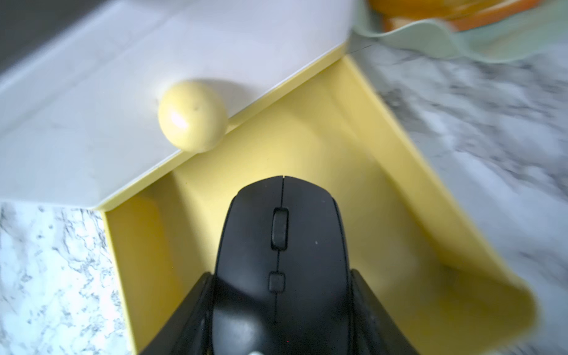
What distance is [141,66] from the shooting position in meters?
0.071

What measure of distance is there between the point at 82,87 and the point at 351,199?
6.63 inches

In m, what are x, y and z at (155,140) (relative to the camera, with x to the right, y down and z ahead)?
(-0.066, -0.018, 0.101)

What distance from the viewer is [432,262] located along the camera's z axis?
154 millimetres

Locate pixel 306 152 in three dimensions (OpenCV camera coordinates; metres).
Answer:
(0.019, -0.021, 0.185)

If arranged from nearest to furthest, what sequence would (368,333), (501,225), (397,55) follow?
(368,333)
(501,225)
(397,55)

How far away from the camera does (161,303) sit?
0.482 feet

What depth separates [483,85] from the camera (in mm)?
175

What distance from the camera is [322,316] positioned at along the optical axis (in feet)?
0.249

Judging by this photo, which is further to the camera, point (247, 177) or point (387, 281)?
point (247, 177)

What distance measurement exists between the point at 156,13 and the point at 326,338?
0.114m

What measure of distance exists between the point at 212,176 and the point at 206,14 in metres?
0.141

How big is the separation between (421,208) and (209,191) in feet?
0.546

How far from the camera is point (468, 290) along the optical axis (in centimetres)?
13.5

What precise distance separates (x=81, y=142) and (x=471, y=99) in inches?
10.20

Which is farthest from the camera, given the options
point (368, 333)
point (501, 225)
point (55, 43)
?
point (501, 225)

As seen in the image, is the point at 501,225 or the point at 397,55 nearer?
the point at 501,225

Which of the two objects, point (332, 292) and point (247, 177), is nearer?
point (332, 292)

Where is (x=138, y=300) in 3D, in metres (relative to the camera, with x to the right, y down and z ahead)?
(-0.094, 0.074, 0.132)

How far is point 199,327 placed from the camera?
75 mm

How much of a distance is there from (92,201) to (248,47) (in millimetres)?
124

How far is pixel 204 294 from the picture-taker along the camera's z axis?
7.9 centimetres

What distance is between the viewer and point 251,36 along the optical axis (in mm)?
82
